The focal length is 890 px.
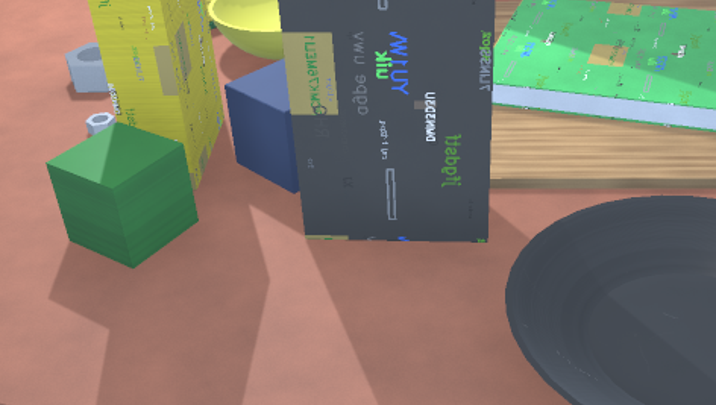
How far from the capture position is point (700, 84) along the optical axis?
53.7cm

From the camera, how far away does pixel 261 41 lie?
61.7 centimetres

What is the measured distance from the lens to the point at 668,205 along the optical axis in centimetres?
43.4

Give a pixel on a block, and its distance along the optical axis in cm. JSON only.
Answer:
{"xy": [123, 193], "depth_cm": 43.3}

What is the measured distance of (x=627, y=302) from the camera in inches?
15.90

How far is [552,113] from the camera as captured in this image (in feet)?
1.803

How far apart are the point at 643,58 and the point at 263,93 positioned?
0.250m

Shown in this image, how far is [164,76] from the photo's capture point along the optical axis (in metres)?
0.472

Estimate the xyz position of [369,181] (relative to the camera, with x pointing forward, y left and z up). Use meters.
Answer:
(0.441, -0.006, 0.010)

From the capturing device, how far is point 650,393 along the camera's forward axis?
1.172 feet

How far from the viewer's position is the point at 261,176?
521mm

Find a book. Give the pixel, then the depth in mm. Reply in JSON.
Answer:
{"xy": [678, 69], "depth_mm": 555}

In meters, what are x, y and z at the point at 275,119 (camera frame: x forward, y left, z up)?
(0.482, 0.045, 0.045)
